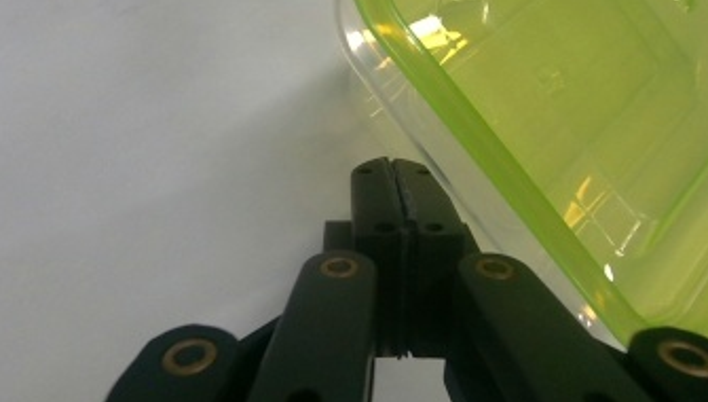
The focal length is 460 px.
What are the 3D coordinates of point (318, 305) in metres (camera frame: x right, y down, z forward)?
(-0.005, 0.016, 0.068)

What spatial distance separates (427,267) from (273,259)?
4.7 centimetres

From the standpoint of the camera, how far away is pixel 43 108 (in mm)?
107

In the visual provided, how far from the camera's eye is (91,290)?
10.2cm

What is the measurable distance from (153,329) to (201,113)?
0.05 m

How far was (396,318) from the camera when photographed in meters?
0.09

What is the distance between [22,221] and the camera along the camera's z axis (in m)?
0.10

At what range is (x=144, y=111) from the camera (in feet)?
0.37

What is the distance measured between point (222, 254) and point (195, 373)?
56 mm

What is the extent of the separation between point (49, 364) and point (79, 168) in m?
0.04

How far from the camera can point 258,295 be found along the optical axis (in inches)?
4.42

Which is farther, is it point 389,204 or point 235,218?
point 235,218

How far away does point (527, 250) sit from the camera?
0.529ft

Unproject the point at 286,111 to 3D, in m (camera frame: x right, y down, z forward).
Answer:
(-0.018, -0.024, 0.123)

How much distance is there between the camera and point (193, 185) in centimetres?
11.3

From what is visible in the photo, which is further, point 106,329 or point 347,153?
point 347,153

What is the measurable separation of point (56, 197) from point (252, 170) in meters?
0.04

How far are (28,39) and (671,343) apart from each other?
141 mm

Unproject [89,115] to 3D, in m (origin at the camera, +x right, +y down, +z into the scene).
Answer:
(-0.063, -0.020, 0.109)

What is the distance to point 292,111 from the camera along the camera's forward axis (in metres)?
0.12
